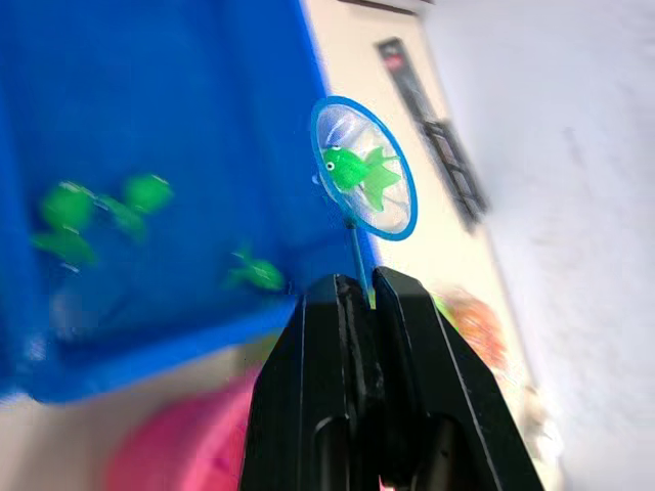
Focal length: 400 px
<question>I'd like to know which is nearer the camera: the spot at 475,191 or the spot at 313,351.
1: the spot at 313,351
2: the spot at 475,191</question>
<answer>1</answer>
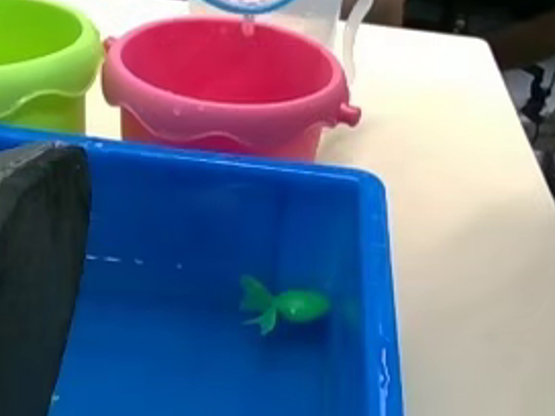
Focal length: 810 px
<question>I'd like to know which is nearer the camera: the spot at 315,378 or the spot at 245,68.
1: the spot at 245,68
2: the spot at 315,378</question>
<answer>2</answer>
